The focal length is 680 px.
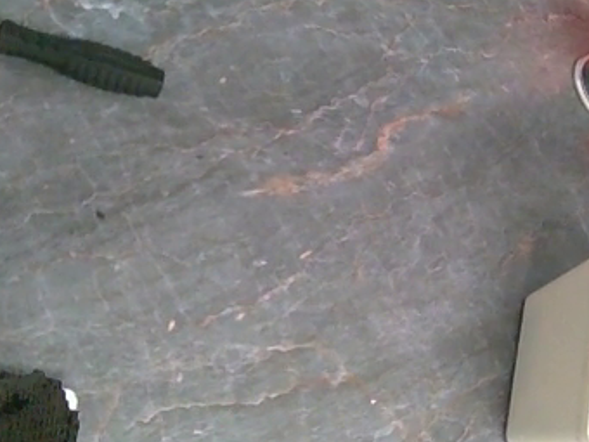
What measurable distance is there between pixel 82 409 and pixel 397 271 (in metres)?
0.172

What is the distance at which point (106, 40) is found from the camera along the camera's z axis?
1.173 feet

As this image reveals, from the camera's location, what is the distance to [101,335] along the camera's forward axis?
12.02 inches

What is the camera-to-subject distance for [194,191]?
1.134ft

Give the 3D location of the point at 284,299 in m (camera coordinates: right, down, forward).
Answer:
(-0.004, 0.039, 0.343)

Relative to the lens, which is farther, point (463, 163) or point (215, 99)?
point (463, 163)

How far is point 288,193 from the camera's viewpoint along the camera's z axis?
366 millimetres

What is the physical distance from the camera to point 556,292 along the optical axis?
0.367 meters

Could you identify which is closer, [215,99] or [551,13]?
[215,99]

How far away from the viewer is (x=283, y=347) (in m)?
0.333

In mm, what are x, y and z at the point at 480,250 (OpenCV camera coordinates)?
(113, 18, 403)

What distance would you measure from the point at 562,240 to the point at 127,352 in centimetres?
28.2

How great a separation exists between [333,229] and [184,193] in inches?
3.17

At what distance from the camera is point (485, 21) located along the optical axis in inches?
18.91

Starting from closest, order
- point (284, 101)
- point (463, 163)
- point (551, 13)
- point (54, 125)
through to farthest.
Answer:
1. point (54, 125)
2. point (284, 101)
3. point (463, 163)
4. point (551, 13)

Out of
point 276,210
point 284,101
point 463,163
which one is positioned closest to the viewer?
point 276,210

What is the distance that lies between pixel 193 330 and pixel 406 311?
0.116 metres

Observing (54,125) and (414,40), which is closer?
(54,125)

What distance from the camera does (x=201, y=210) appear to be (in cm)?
34.4

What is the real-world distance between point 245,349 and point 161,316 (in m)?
0.041

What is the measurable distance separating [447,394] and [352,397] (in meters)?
0.057

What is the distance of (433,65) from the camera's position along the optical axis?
444mm

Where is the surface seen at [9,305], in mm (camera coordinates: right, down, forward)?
(-115, 34, 297)
